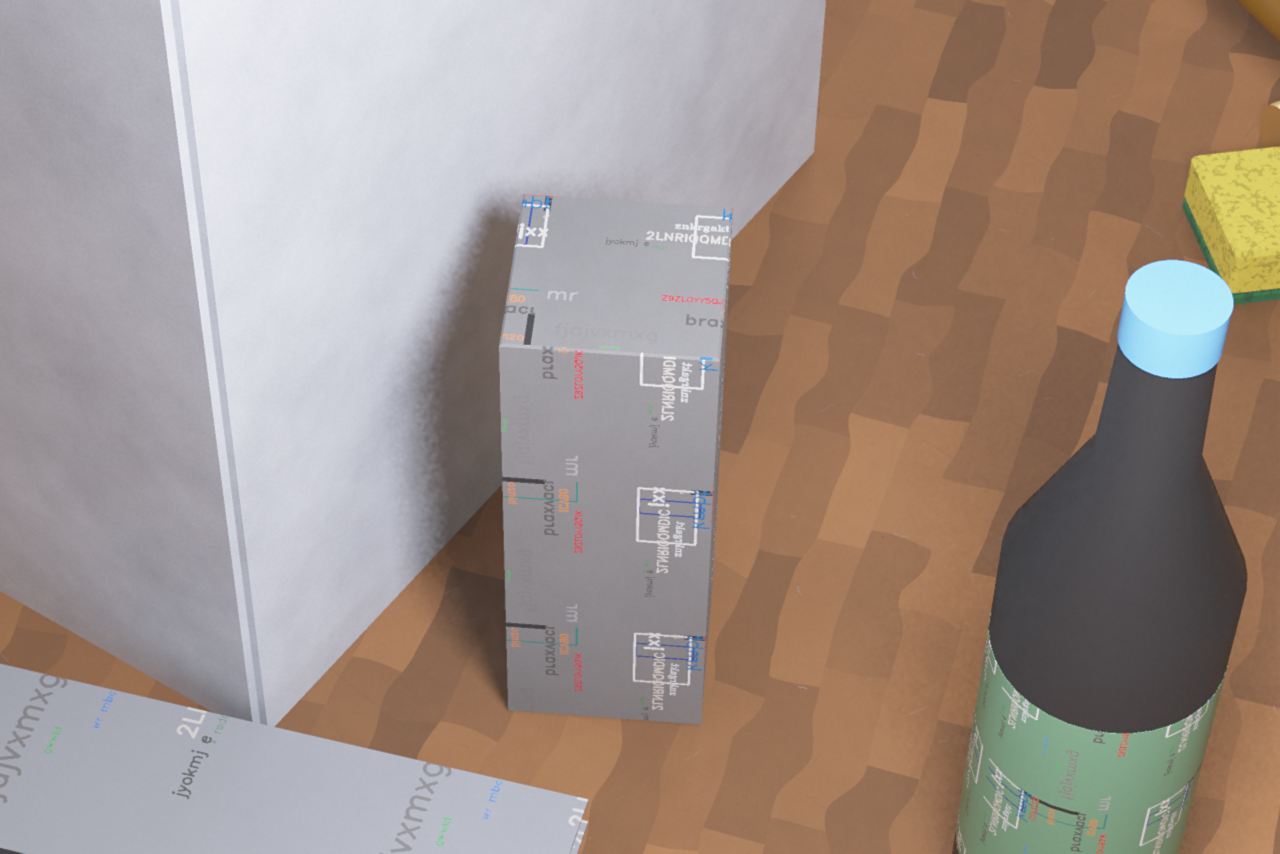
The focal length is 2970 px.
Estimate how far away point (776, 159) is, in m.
1.291
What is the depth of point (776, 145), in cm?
128.5
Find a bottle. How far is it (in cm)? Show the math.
Location: (1113, 606)
Opposite edges: (1001, 546), (1246, 586)
Size in the image = √((1246 − 1001)² + (586 − 546)²) = 248 px
True size ≈ 7.5 cm
Distance = focal length × true size / size in the image = 2970 × 7.5 / 248 = 89.8 cm
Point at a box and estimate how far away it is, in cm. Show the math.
Location: (612, 454)
Opposite edges: (502, 453), (718, 464)
Size in the image = √((718 − 502)² + (464 − 453)²) = 216 px
True size ≈ 7.3 cm
Distance = focal length × true size / size in the image = 2970 × 7.3 / 216 = 100.4 cm
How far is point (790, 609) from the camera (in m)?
1.145
